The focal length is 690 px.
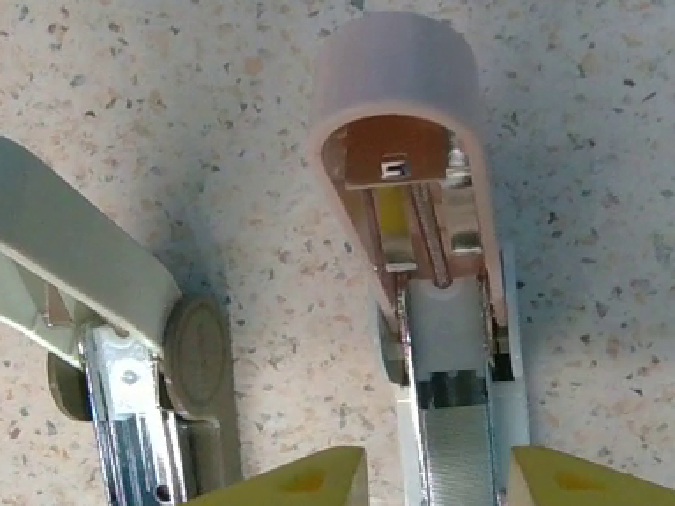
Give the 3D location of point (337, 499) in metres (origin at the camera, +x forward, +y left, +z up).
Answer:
(0.076, 0.000, -0.026)

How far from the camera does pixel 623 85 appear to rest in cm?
13.4

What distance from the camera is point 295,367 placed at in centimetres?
15.8

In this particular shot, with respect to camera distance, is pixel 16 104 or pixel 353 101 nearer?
pixel 353 101

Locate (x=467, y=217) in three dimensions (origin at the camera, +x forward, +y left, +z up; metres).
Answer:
(0.102, -0.020, 0.005)

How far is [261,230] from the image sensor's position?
15.7 cm

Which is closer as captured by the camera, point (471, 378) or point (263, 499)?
point (263, 499)

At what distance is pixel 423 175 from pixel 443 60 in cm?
1.4

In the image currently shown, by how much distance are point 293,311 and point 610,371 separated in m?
0.070

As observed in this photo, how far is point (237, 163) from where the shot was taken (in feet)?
0.515

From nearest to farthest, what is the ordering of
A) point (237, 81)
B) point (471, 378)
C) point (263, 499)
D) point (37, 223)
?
point (263, 499)
point (37, 223)
point (471, 378)
point (237, 81)

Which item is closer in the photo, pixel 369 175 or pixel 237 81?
pixel 369 175

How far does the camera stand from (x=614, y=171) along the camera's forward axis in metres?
0.136

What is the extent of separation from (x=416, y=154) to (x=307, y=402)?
87 millimetres

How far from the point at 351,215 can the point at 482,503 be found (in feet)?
0.224

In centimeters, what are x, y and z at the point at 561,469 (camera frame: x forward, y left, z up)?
(7.9, -2.6, -2.6)

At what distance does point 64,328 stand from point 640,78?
12.4 centimetres

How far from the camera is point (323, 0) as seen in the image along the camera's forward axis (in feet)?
0.488

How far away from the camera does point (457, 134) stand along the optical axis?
81 mm

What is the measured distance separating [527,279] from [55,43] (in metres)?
0.120

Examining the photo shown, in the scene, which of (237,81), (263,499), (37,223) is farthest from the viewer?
(237,81)

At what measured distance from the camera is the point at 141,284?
0.430 ft

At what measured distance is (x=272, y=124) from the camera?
0.505ft
